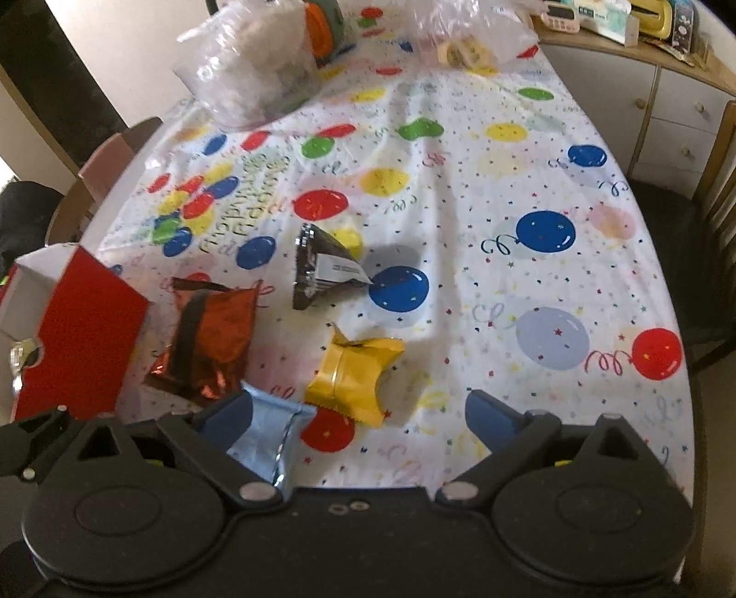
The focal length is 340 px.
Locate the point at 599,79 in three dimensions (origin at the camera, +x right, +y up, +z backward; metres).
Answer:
(0.463, 0.451, -0.422)

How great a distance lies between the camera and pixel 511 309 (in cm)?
21.9

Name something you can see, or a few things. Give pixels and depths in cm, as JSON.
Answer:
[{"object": "gold packet", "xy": [354, 374], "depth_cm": 20.4}]

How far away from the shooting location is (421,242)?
0.260m

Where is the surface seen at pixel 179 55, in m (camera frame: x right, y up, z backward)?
(-0.549, 0.782, -0.711)

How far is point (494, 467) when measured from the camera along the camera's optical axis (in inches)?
2.49

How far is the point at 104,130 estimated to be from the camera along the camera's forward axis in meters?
2.231

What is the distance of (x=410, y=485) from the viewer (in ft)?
0.602

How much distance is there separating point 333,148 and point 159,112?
1010 millimetres

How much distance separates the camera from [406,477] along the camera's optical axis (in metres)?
0.186

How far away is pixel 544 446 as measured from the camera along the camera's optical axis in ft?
0.230

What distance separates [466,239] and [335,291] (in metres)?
0.110

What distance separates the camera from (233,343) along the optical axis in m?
0.232

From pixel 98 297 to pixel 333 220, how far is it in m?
0.234

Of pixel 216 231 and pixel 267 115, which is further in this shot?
pixel 267 115

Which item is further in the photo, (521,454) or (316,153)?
(316,153)

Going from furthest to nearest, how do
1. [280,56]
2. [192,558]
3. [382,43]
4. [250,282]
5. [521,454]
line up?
[382,43] > [280,56] > [250,282] > [521,454] > [192,558]

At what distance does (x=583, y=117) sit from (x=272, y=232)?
0.382 metres
